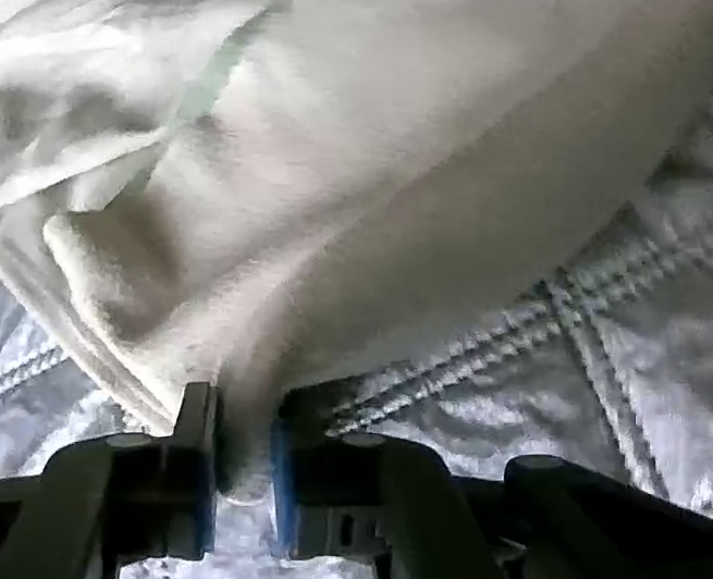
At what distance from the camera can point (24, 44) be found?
0.249 meters

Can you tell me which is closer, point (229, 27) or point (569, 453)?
point (569, 453)

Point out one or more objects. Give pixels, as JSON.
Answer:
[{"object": "cream garment", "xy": [360, 3]}]

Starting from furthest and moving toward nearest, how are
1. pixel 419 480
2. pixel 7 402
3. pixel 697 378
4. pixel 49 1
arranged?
pixel 49 1, pixel 7 402, pixel 697 378, pixel 419 480

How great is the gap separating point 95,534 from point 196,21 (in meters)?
0.173

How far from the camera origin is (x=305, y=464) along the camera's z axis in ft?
0.363

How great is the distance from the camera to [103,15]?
23.8 centimetres

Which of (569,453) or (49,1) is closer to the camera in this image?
(569,453)

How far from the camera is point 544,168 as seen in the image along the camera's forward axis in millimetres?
149

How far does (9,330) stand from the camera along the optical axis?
0.651 feet

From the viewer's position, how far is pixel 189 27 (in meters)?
0.219

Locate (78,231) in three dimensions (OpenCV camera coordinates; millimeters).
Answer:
(-62, -13, 177)

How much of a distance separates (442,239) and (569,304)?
0.028 metres

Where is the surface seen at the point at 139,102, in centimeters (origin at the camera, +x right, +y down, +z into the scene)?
(-5.9, -5.1, 21.7)

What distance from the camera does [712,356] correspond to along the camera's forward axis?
135 millimetres

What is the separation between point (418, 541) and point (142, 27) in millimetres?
191

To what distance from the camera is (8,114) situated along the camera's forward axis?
0.772 feet
